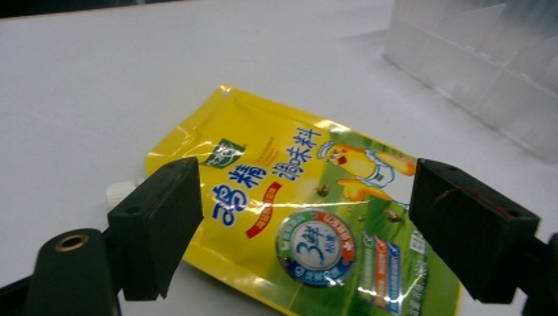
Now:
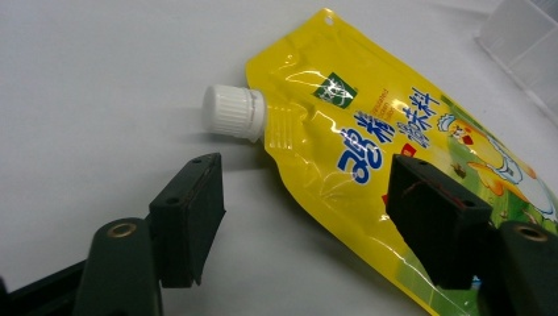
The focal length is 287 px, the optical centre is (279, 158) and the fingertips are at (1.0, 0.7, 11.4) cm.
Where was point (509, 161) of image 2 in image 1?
[383, 166]
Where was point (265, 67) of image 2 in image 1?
[163, 154]
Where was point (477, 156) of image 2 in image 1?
[348, 172]
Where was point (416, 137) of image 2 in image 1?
[289, 173]
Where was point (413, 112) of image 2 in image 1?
[296, 149]
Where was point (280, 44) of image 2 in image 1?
[177, 129]
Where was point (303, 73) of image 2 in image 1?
[197, 147]
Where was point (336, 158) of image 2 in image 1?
[210, 211]
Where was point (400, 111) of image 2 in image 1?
[285, 151]
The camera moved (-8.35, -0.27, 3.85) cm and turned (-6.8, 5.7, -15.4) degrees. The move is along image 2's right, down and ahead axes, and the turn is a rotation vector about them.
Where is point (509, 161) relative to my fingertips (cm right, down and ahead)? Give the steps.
Same point in image 1: (383, 166)
Lens distortion: small
Corrected for the turn = (383, 166) rotated by (6.8, -5.7, 15.4) degrees = (351, 155)
Shift in x = 351 - 509 = -158 px
Pixels from centre = 351 - 279 = 72 px
Depth = (focal length · move right - pixels from centre · move ahead) / shift = (287 · (-8.35) - 72 · 3.85) / (-158) = (-2396.45 - 277.2) / (-158) = -2673.65 / (-158) = 16.9 cm
Right of the camera ≈ 13.7 cm
Down from the camera ≈ 0.2 cm
Offset = (right, down, depth) - fingertips = (13.7, 0.2, 16.9) - (1.0, 0.7, 11.4) = (12.7, -0.5, 5.5) cm
Between the fingers? no
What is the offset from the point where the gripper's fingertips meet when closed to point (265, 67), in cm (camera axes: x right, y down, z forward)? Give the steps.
Same point in image 1: (163, 154)
Lens distortion: small
Corrected for the turn = (163, 154) rotated by (6.8, -5.7, 15.4) degrees = (137, 82)
Shift in x = 137 - 265 = -128 px
Pixels from centre = 137 - 279 = -142 px
Depth = (focal length · move right - pixels from centre · move ahead) / shift = (287 · (-8.35) - (-142) · 3.85) / (-128) = (-2396.45 - (-546.7)) / (-128) = -1849.75 / (-128) = 14.5 cm
Right of the camera = (x - centre x) · depth / focal length = (265 - 279) · 14.5 / 287 = -0.7 cm
Down from the camera = (y - centre y) · depth / focal length = (67 - 158) · 14.5 / 287 = -4.6 cm
Offset = (right, down, depth) - fingertips = (-0.7, -4.6, 14.5) - (1.0, 0.7, 11.4) = (-1.7, -5.3, 3.1) cm
Between the fingers? no
